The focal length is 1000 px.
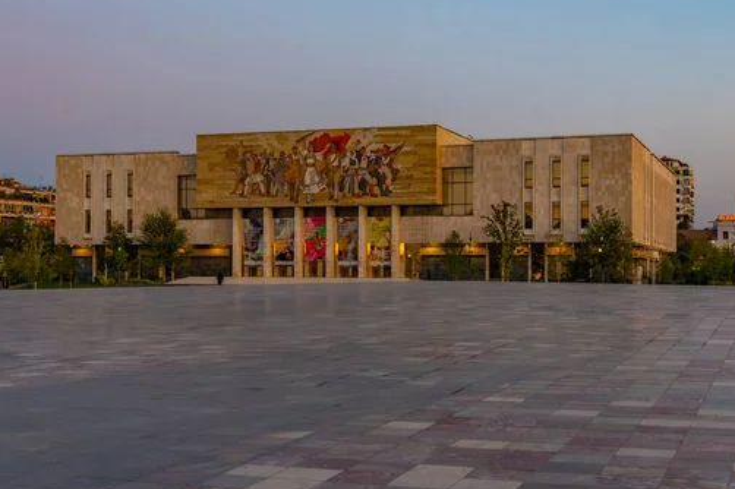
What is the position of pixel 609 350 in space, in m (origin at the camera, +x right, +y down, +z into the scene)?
(4.04, 1.77, 16.72)

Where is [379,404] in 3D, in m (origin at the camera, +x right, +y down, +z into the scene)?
(0.13, 1.72, 10.66)

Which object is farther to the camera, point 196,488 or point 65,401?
point 65,401

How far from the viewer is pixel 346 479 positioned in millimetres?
6894

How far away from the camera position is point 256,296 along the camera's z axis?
149ft

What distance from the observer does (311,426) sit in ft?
30.2

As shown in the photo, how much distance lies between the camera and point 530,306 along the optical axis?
3231 centimetres

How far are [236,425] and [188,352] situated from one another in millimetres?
7928

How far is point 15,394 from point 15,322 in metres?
14.9

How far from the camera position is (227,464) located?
7450 mm

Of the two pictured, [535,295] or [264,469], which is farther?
[535,295]

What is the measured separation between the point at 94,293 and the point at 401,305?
75.3ft

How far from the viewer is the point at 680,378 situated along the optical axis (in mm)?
12817

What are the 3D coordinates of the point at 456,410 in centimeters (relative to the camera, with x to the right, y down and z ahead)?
(90, 169, 1016)

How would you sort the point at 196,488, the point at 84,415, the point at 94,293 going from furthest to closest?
1. the point at 94,293
2. the point at 84,415
3. the point at 196,488

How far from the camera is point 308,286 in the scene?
6554 cm

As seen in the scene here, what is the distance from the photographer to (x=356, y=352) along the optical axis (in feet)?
55.2

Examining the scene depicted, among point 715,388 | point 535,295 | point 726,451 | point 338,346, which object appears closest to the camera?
point 726,451

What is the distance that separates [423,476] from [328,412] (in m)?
3.27

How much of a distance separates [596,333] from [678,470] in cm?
1380

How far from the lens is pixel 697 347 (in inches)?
678

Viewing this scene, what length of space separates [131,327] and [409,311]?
9559 mm

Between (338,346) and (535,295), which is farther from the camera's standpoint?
(535,295)
